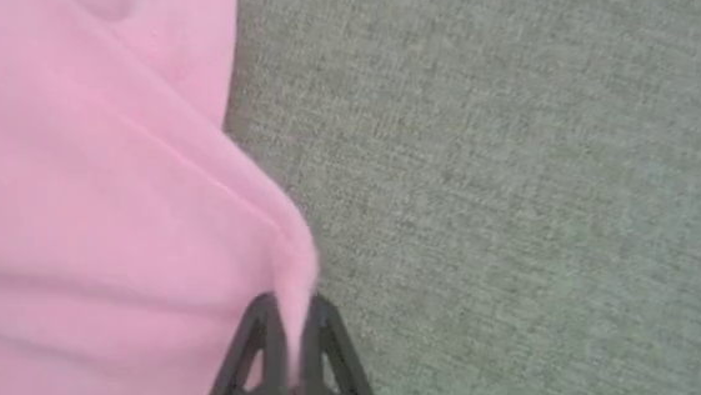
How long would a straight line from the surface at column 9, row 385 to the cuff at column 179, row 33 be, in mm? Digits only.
79
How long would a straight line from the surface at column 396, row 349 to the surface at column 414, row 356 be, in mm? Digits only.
3
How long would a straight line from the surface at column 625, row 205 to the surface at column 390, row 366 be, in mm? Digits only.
53
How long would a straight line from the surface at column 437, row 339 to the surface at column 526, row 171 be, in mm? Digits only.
37
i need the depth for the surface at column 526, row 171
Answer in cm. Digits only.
12
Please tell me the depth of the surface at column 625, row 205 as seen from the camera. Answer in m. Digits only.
0.12
